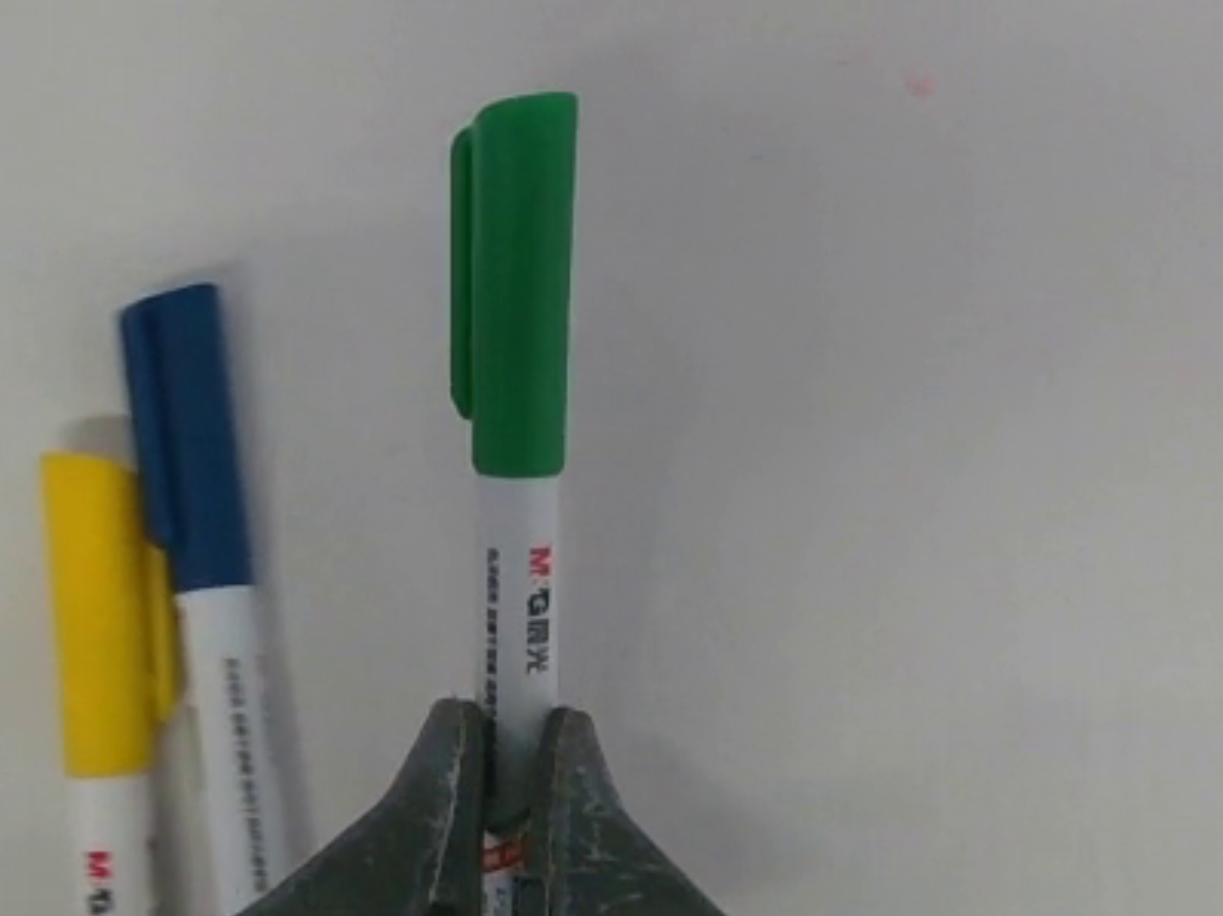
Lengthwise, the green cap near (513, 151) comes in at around 4 cm.
